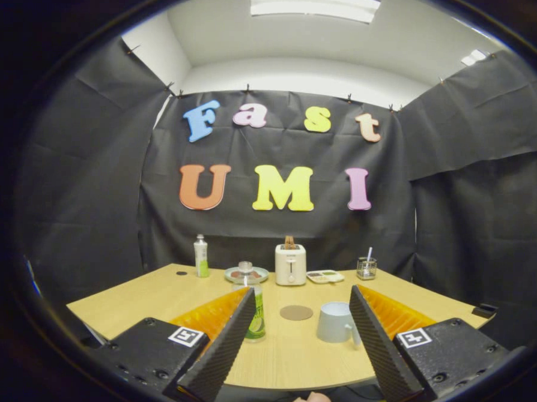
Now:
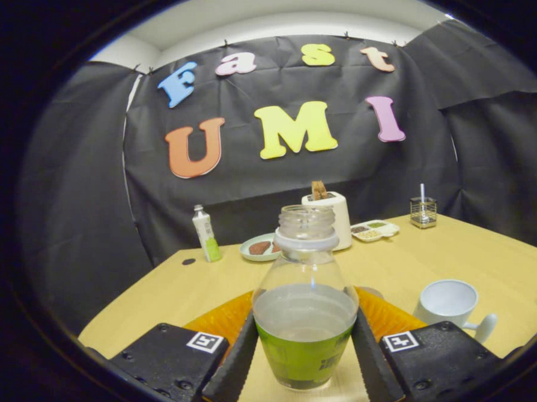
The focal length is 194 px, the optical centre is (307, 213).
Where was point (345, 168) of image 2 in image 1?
[315, 228]
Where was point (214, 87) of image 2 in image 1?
[228, 134]
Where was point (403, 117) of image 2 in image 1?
[374, 188]
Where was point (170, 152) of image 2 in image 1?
[182, 183]
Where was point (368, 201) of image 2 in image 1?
[329, 256]
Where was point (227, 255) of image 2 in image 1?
[213, 274]
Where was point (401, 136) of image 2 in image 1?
[367, 206]
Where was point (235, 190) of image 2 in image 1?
[227, 228]
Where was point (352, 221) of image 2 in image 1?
[310, 268]
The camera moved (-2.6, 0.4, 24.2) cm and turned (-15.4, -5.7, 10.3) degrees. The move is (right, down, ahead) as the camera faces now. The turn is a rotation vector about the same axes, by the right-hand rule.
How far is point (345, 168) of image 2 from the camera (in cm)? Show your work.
In image 1: (315, 228)
Lens distortion: too large to triangulate
Depth by eye ≈ 79.5 cm
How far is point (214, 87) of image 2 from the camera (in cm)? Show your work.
In image 1: (228, 134)
Lens distortion: too large to triangulate
Depth by eye ≈ 68.2 cm
